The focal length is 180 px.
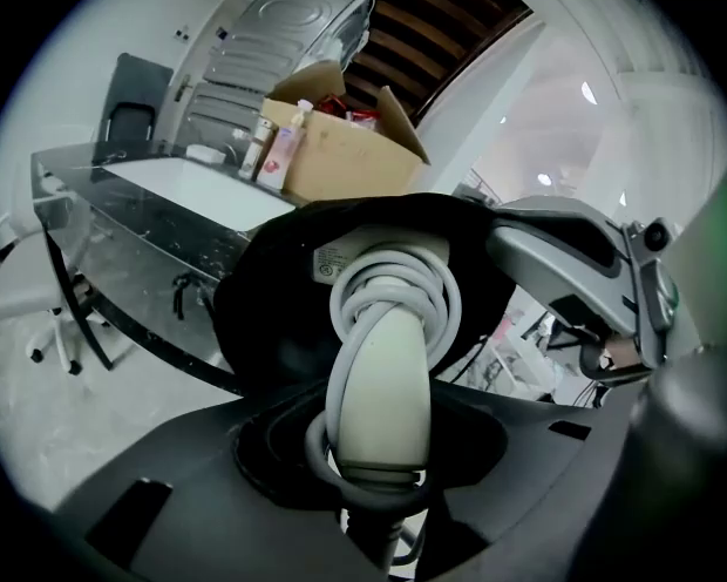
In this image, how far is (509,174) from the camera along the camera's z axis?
3.169m

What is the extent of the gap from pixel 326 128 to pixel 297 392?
0.599 metres

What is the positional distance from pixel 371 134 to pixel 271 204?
1.084 feet

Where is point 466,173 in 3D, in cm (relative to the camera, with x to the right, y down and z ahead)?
(46.3, -53.8, 65.1)

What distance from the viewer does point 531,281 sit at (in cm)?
6.8

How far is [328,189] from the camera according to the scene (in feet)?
1.657

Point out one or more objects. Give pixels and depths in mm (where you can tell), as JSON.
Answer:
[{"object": "open cardboard box", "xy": [339, 157], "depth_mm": 442}, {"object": "dark glass-topped desk", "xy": [140, 193]}, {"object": "white hair dryer", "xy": [384, 380]}, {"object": "black cloth bag", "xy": [280, 310]}]

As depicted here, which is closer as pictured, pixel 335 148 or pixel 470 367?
pixel 335 148

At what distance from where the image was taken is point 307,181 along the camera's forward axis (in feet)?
1.608

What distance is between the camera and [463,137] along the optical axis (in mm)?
585

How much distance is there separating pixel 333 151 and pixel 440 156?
643mm

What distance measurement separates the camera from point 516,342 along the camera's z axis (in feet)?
3.130

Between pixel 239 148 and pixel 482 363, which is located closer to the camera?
pixel 239 148

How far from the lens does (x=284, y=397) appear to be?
0.216 ft

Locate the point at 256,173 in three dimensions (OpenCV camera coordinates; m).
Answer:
(-0.319, -0.350, 0.425)

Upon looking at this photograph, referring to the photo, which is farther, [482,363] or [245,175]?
[482,363]

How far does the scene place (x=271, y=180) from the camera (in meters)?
0.428

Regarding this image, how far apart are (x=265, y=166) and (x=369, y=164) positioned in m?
0.298
